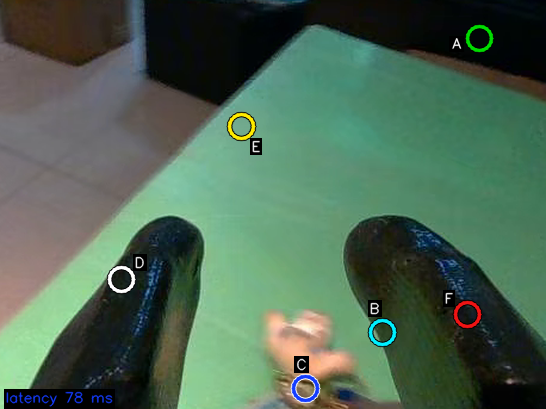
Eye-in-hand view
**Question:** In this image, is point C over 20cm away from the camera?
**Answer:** yes

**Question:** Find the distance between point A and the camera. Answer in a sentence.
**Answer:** The distance from the camera to point A is 89.6cm.

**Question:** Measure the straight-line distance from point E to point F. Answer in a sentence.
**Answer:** Point E and point F sit about 41.1cm from each other.

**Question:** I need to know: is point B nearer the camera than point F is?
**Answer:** no

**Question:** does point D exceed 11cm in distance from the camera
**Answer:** no

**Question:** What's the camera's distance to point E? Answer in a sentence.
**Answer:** Looking through the camera, point E is about 46.4cm away.

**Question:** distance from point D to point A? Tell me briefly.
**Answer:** Straight-line distance, point D to point A: 96.6cm.

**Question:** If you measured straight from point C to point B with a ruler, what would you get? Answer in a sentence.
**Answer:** The straight-line distance between point C and point B is 17.7cm.

